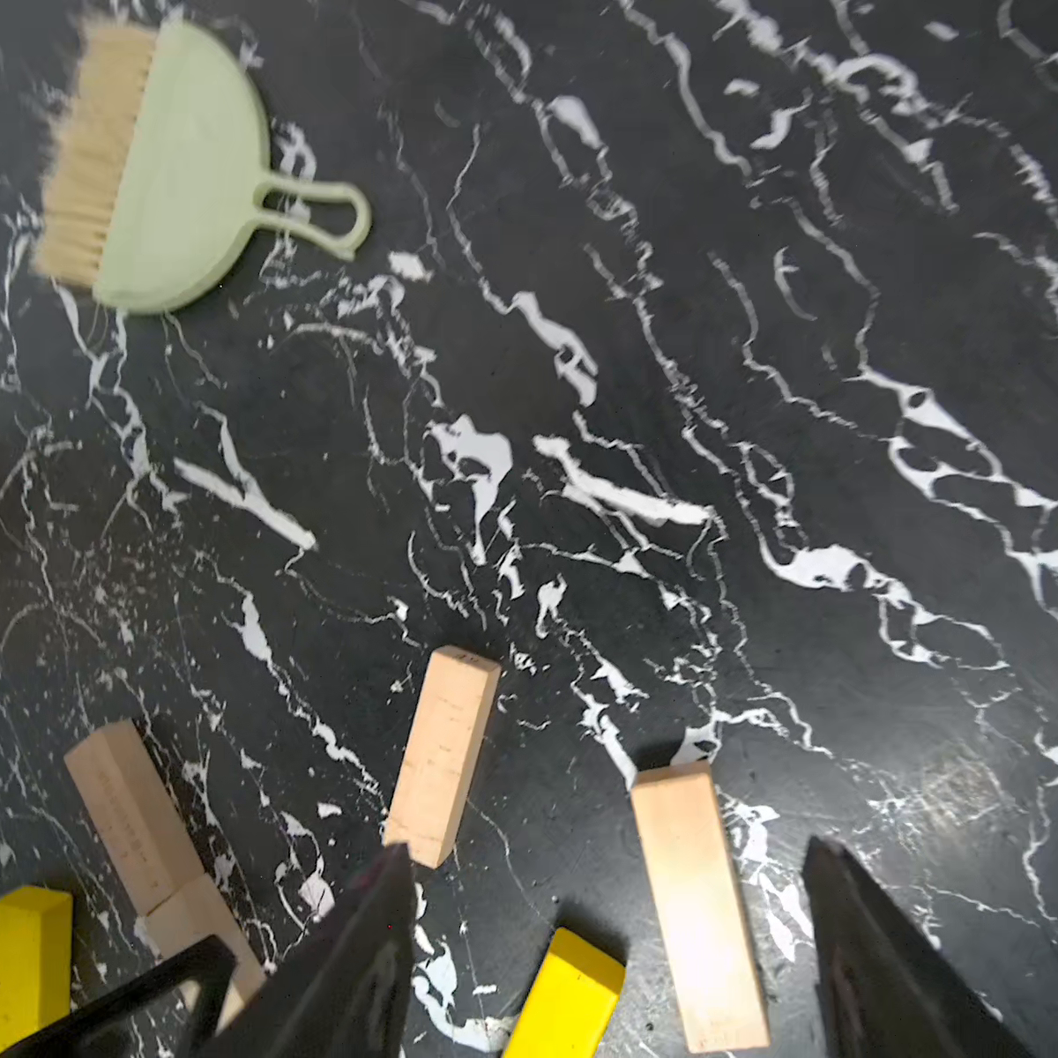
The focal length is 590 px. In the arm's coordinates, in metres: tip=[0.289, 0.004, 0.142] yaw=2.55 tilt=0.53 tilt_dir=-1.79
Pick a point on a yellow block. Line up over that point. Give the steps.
Yellow block: at (33, 912)
Where the gripper would land: (692, 692)
Error right in the picture: about -0.294 m
Error up in the picture: about -0.105 m
Picture right, in the arm's axes = (cos(yaw), sin(yaw)) = (cos(2.55), sin(2.55)) = (-0.830, 0.558)
Picture up, in the arm's axes = (-sin(yaw), cos(yaw)) = (-0.558, -0.830)
Move = error right * picture right + error up * picture up = -0.294 * (-0.830, 0.558) + (-0.105) * (-0.558, -0.830) = (0.303, -0.077) m
New position = tip + move = (0.289, 0.004) + (0.303, -0.077) = (0.592, -0.073) m
Distance to move = sqrt(0.303^2 + (-0.077)^2) = 0.313 m
Already lined up (within 0.02 m)? 0.313 >= 0.02, so no
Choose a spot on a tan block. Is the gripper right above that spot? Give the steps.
Tan block: at (684, 843)
Where the gripper would land: (692, 692)
Error right in the picture: about -0.001 m
Error up in the picture: about -0.047 m
Picture right, in the arm's axes = (cos(yaw), sin(yaw)) = (cos(2.55), sin(2.55)) = (-0.830, 0.558)
Picture up, in the arm's axes = (-sin(yaw), cos(yaw)) = (-0.558, -0.830)
Move = error right * picture right + error up * picture up = -0.001 * (-0.830, 0.558) + (-0.047) * (-0.558, -0.830) = (0.027, 0.038) m
New position = tip + move = (0.289, 0.004) + (0.027, 0.038) = (0.316, 0.042) m
Distance to move = sqrt(0.027^2 + 0.038^2) = 0.047 m
Lined up (within 0.02 m)? 0.047 >= 0.02, so no
